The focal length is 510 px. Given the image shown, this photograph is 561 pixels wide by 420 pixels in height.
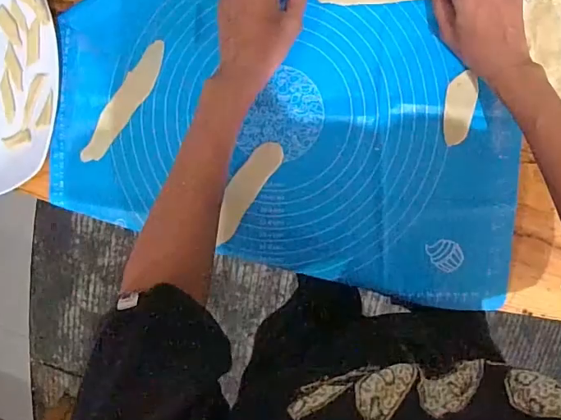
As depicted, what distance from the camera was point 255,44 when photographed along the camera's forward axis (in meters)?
0.413

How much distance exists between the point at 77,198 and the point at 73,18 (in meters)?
0.181

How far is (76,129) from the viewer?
48.9 centimetres

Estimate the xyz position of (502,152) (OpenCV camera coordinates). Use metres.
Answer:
(0.225, -0.059, 0.477)

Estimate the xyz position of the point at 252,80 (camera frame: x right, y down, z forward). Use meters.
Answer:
(-0.027, -0.108, 0.417)

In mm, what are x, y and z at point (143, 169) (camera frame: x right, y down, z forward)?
(-139, -39, 493)

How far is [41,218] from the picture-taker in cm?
134.8

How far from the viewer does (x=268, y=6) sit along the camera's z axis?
411mm

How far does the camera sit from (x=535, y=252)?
0.498 meters

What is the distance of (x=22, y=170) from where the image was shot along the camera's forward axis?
0.484 metres

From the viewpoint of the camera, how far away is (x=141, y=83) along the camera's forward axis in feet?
1.575

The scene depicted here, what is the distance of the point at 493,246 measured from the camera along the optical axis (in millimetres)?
496

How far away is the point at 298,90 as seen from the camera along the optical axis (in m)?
0.475
